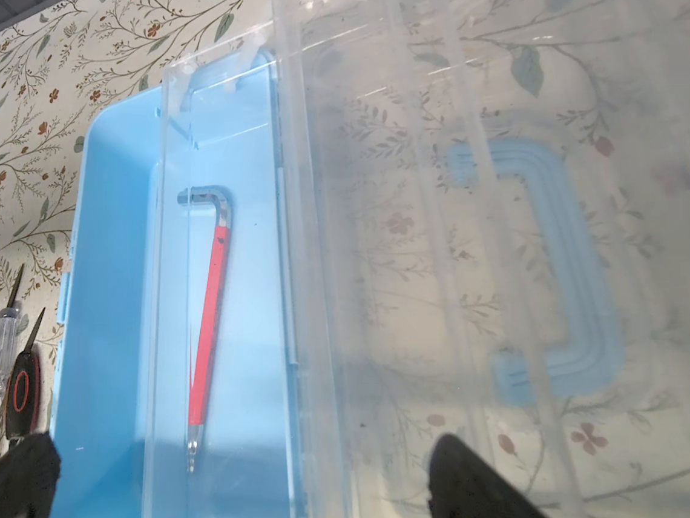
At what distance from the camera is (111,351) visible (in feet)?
0.842

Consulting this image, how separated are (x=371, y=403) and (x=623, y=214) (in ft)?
0.508

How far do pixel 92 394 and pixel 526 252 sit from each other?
267 mm

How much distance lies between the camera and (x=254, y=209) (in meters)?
0.290

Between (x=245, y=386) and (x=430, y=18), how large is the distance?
10.47 inches

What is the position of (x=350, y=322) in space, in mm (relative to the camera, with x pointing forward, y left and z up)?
(259, 0, -35)

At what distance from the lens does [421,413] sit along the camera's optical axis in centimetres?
24.0

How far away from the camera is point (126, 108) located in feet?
0.860

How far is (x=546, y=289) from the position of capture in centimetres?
24.1

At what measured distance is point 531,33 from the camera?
275 mm

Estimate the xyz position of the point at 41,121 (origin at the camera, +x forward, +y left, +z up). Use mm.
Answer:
(389, 345, 147)

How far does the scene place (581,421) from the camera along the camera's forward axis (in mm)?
226

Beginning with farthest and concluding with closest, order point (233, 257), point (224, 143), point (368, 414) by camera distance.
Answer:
point (224, 143), point (233, 257), point (368, 414)

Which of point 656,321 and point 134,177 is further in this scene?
point 134,177

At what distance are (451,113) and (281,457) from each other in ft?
0.734

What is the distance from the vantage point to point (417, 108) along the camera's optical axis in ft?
0.924

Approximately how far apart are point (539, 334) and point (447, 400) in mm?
55

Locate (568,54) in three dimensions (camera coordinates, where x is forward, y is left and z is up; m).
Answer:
(0.267, -0.123, 0.112)

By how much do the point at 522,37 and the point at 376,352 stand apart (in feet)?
0.658

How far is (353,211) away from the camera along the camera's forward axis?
0.275 metres

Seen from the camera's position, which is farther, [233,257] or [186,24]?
[186,24]

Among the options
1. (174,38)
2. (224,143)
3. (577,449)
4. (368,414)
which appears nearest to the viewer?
(577,449)

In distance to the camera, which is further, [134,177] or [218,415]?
[134,177]
